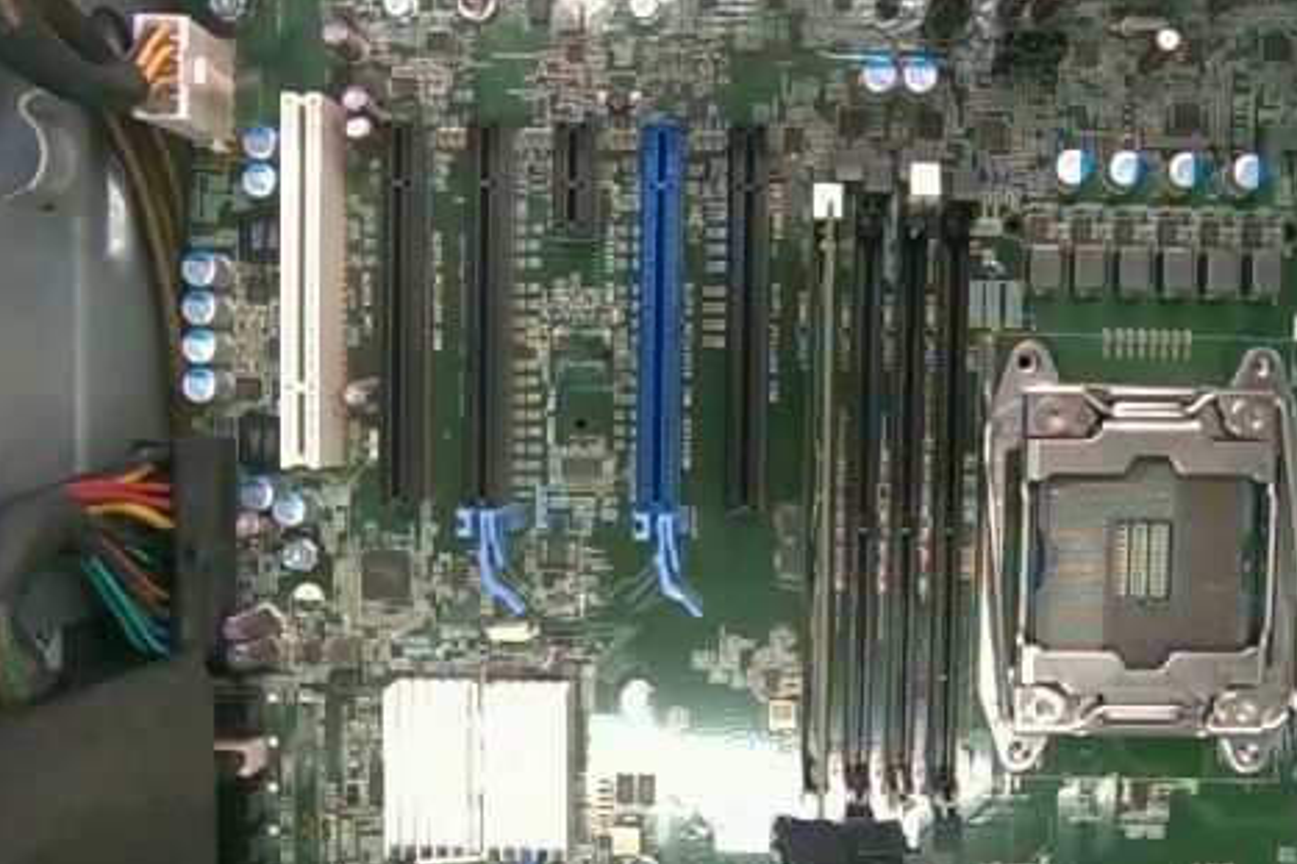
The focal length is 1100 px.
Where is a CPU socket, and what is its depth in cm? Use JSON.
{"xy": [1140, 590], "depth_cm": 26.1}
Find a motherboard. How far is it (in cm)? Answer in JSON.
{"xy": [806, 390], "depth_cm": 26.2}
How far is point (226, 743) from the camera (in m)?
0.262
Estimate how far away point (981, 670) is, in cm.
26.4
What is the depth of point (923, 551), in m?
0.263
